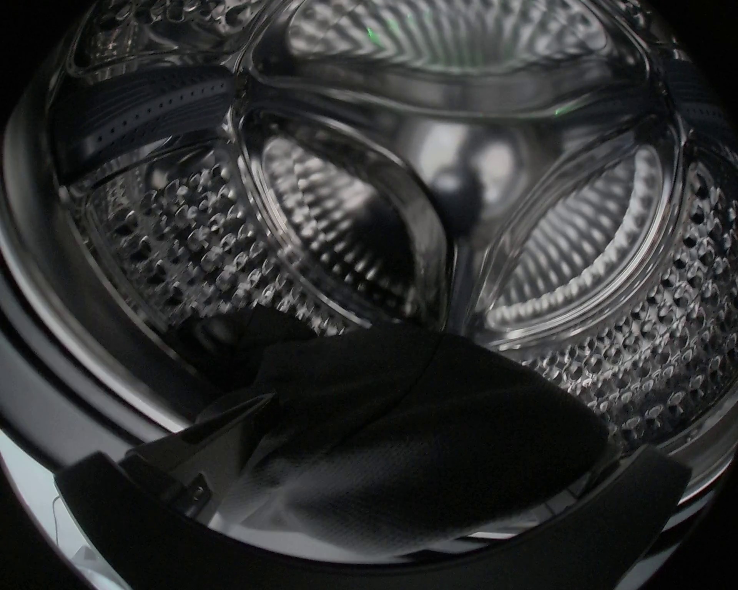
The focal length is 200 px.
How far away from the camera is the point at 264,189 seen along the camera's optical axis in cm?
20.8

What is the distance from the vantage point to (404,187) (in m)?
0.148

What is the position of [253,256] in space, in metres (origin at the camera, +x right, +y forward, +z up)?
(-0.139, 0.220, 0.046)

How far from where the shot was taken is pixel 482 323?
23.3cm

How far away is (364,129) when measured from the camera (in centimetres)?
12.7

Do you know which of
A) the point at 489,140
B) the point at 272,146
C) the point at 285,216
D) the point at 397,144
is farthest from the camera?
the point at 285,216

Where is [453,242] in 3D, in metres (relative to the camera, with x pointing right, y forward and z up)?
(0.074, 0.161, 0.045)

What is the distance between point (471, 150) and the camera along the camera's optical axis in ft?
0.351

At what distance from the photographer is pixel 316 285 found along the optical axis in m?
0.274

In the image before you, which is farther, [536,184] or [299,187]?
[299,187]

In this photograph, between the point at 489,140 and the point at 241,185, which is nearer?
the point at 489,140

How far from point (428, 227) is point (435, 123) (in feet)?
0.269

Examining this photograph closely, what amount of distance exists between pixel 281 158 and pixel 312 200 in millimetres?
60

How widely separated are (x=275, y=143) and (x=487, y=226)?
23.0 centimetres

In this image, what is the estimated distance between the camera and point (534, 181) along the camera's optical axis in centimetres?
10.2

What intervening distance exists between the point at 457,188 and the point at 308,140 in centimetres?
14.5

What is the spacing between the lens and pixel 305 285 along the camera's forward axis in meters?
0.269
